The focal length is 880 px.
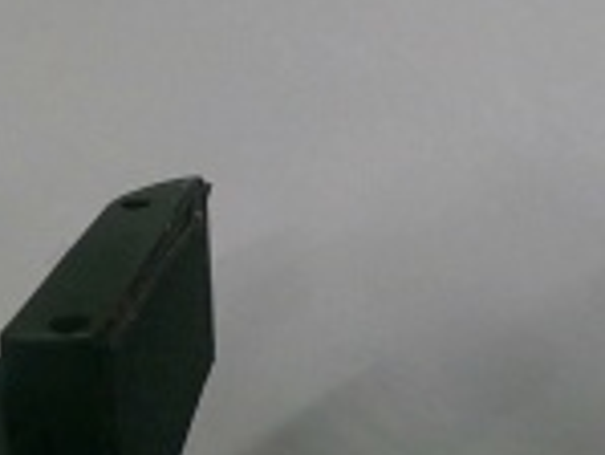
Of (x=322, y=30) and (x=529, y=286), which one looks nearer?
(x=529, y=286)

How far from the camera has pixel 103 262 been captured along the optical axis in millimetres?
81

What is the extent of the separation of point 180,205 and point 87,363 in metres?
0.03

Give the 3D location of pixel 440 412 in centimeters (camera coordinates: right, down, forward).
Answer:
(1.9, 2.5, 12.0)

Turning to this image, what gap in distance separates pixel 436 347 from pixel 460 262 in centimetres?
1.5

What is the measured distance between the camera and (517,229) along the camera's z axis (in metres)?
0.14

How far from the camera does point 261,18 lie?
0.17 metres

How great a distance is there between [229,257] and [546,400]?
52 millimetres

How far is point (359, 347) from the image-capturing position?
12.7cm

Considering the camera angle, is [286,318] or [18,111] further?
[18,111]

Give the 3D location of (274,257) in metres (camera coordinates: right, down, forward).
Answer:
(-0.004, 0.005, 0.137)

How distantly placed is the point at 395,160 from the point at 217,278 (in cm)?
3.6

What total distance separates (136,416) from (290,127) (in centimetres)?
8.6

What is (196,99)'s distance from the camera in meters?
0.16

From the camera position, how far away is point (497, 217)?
138 millimetres

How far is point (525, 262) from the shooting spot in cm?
13.3

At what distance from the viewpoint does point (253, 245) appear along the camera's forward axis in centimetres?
13.9

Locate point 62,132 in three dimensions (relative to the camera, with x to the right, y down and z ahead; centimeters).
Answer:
(-4.1, -1.7, 15.6)

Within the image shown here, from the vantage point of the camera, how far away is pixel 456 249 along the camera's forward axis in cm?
13.5

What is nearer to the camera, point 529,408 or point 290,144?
point 529,408
